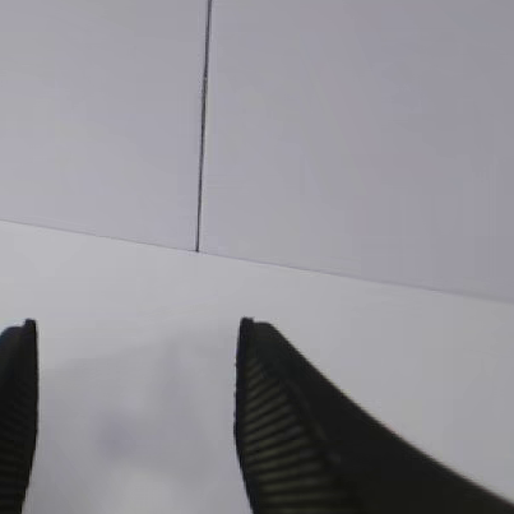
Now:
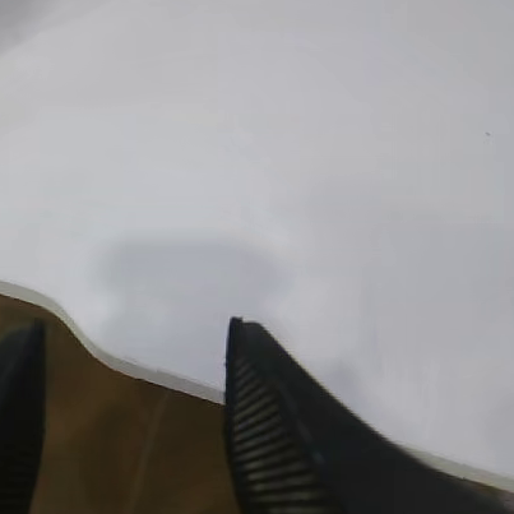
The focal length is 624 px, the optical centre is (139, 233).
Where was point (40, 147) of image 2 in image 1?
out of view
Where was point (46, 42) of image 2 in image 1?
out of view
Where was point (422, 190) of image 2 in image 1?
out of view
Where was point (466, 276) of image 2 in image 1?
out of view
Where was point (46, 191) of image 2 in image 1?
out of view
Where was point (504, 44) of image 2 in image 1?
out of view
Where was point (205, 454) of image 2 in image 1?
out of view
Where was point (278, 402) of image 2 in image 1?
on the gripper
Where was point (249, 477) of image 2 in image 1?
on the gripper
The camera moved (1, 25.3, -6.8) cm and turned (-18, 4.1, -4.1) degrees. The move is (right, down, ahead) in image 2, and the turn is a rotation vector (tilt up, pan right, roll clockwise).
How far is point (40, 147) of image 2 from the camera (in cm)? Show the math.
Same point in image 1: out of view, so can't triangulate
Depth ~ 42.1 cm
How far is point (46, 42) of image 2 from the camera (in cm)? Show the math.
Same point in image 1: out of view, so can't triangulate
Depth ~ 48.5 cm
